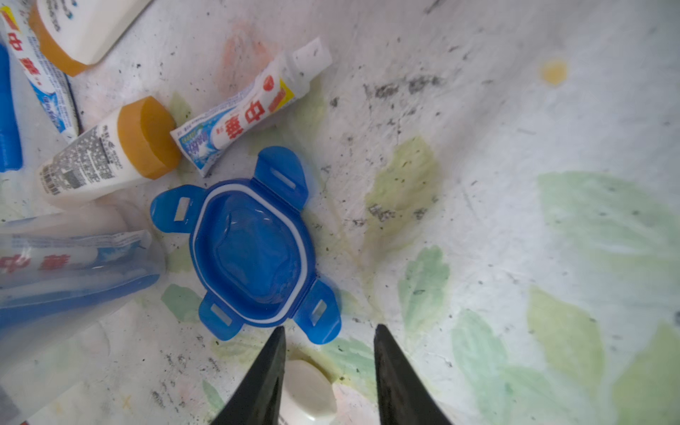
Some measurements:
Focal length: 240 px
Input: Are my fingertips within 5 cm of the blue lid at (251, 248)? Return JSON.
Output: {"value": false}
